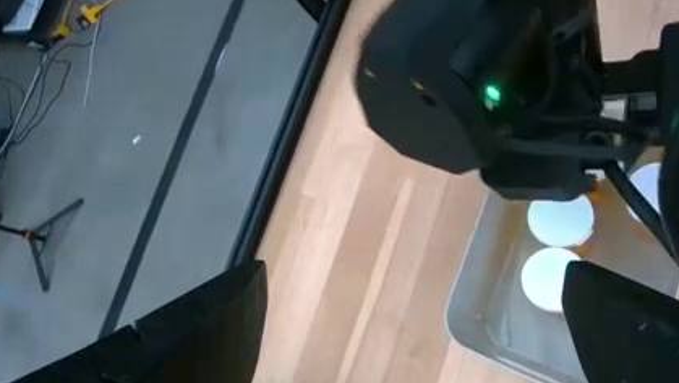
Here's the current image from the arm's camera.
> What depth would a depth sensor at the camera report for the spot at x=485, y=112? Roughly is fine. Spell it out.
Eight inches.
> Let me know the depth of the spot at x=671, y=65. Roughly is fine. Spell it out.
Ten inches.
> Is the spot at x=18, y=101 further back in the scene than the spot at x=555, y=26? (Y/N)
Y.
